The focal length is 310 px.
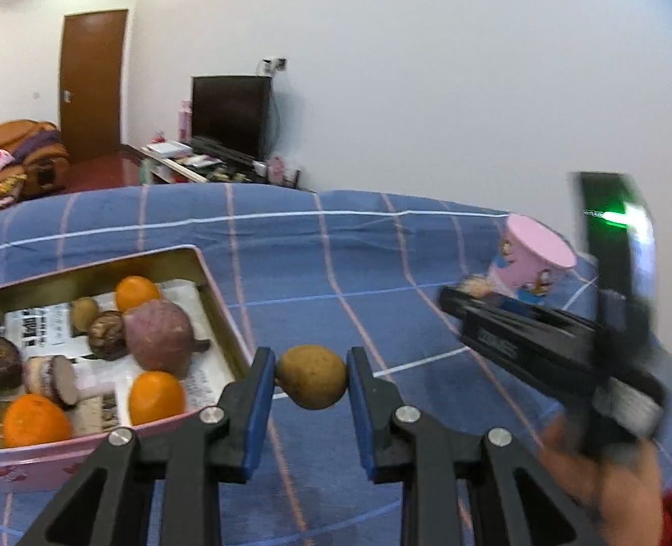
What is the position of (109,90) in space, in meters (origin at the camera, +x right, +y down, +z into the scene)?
(-2.782, -2.349, 2.578)

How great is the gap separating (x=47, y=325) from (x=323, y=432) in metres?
0.231

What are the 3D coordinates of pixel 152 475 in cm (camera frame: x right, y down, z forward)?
(-4.8, 5.4, 5.8)

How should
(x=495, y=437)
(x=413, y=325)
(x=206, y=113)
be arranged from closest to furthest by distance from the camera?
(x=495, y=437)
(x=413, y=325)
(x=206, y=113)

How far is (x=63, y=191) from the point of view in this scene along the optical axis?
203.8 cm

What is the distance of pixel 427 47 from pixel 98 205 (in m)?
1.168

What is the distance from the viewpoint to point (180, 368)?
0.162 metres

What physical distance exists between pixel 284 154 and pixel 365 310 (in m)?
1.429

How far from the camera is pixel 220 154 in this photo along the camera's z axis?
5.166ft

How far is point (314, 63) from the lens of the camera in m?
1.203

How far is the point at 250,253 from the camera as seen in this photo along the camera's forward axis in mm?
279

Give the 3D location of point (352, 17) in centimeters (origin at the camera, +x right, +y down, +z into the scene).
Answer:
(10.1, -110.7, 99.7)

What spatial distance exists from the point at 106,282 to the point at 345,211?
0.789ft

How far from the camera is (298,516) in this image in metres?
0.122

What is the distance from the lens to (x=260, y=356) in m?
0.110

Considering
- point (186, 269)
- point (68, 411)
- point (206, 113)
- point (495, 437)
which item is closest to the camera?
point (495, 437)

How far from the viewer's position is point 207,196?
28.0cm

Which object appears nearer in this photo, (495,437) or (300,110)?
(495,437)

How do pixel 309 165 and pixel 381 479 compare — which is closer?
pixel 381 479

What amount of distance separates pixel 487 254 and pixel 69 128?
4.316 meters

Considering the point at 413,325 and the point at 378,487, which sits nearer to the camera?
the point at 378,487

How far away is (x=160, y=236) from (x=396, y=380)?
238 mm

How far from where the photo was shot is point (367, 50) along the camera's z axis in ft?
3.387
